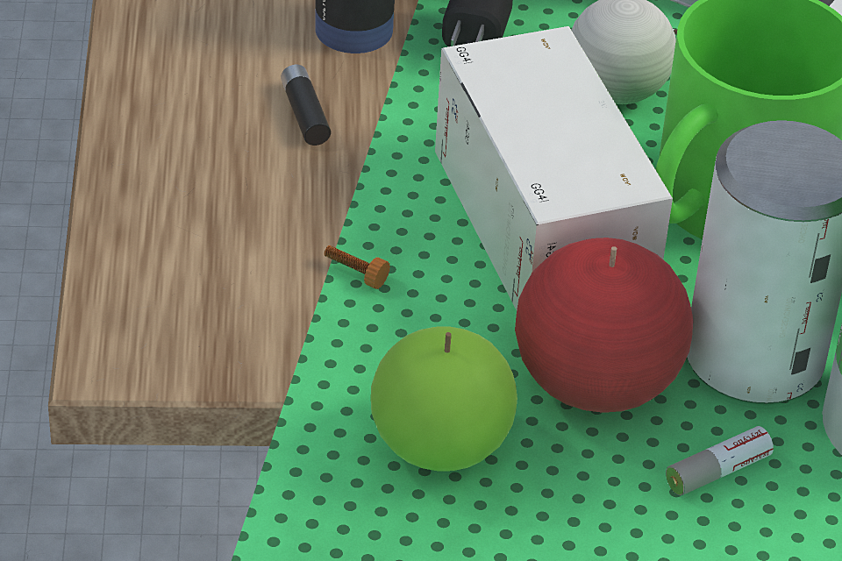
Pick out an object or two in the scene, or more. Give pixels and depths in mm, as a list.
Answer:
- can [769,263]: 1084 mm
- battery [305,104]: 1271 mm

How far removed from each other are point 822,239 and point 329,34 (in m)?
0.35

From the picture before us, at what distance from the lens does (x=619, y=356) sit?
109.2 cm

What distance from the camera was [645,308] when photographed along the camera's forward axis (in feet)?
3.59

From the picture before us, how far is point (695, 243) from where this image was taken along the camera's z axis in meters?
1.23

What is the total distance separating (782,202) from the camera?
1.07 m

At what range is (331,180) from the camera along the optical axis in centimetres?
125.0

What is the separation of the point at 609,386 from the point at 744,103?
16.1 centimetres

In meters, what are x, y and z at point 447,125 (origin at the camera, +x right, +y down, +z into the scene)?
(0.013, -0.077, 1.237)

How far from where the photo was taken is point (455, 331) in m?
1.09

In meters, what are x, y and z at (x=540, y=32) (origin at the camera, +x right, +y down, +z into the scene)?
(0.059, -0.123, 1.234)

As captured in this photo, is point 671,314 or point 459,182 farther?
point 459,182

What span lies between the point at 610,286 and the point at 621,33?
0.695 ft

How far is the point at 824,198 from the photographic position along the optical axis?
107.0 centimetres

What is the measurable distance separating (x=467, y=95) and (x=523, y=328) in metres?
0.14

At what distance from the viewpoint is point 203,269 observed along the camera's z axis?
1.20 m

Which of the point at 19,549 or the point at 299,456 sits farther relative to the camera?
the point at 19,549

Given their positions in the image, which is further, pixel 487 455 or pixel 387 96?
pixel 387 96
